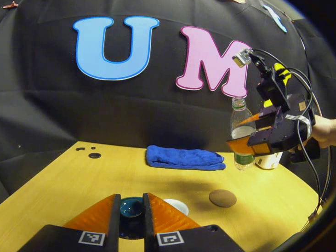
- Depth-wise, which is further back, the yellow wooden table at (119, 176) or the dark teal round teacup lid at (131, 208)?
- The yellow wooden table
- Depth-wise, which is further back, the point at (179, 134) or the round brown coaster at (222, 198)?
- The point at (179, 134)
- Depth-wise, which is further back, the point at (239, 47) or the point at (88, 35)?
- The point at (239, 47)
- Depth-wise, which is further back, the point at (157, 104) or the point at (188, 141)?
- The point at (188, 141)
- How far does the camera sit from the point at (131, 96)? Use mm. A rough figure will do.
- ~580 mm
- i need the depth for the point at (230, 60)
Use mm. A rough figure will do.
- ~557 mm
